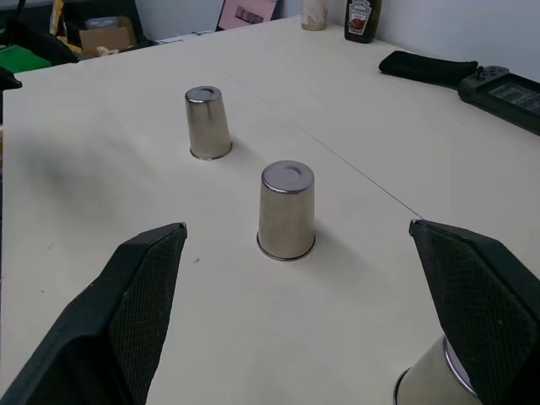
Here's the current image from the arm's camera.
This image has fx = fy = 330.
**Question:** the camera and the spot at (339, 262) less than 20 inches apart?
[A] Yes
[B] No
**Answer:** A

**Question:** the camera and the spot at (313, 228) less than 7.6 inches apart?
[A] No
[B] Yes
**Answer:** A

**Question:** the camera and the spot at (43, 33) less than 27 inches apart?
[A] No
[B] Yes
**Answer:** B

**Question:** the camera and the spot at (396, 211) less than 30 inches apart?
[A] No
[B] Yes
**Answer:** B

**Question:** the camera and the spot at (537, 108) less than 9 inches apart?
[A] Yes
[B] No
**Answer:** B

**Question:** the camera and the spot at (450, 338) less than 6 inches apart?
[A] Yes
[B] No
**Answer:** A

